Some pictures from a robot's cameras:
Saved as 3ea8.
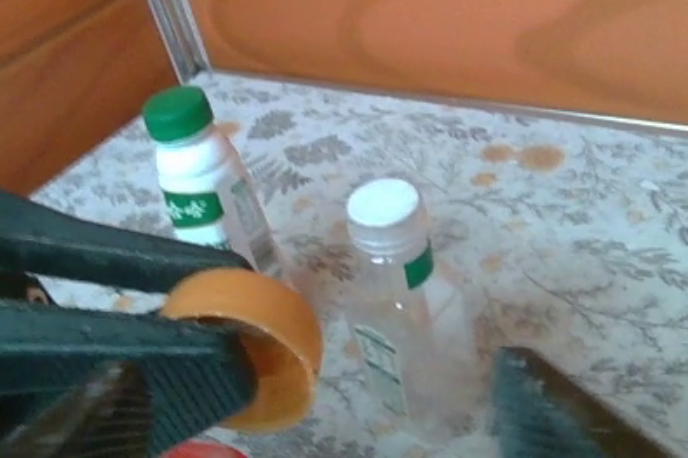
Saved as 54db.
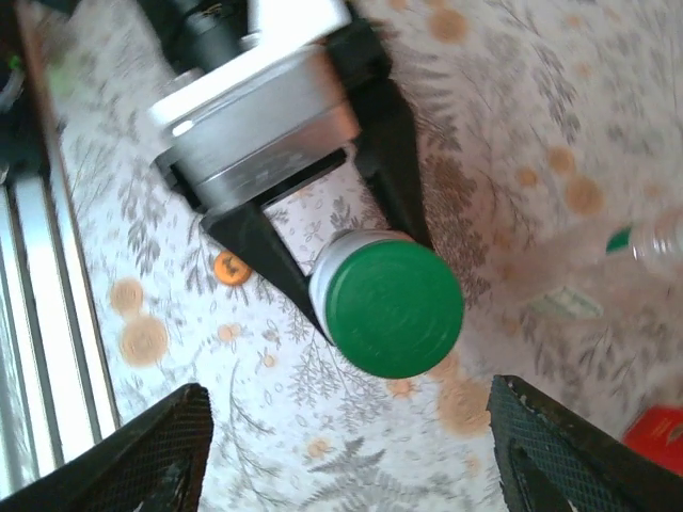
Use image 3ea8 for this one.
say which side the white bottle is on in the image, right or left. Left.
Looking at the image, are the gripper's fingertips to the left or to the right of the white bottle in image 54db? Left.
